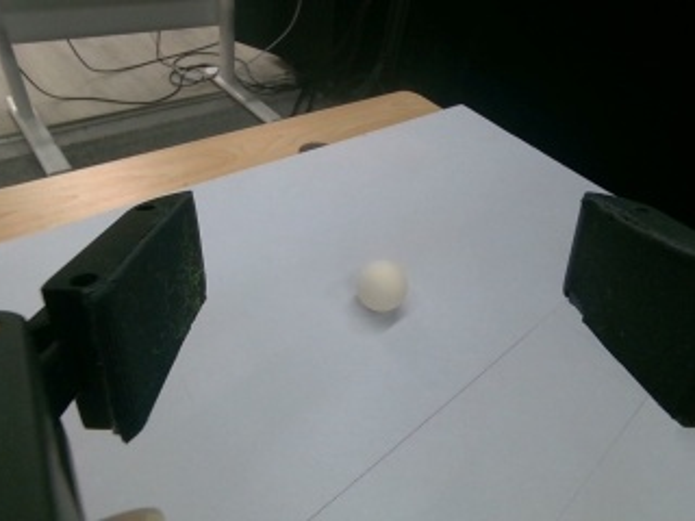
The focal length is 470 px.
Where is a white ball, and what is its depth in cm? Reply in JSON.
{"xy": [381, 285], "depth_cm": 34.9}
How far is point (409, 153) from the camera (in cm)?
56.7
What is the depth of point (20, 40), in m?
1.48
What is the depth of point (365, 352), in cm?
34.3
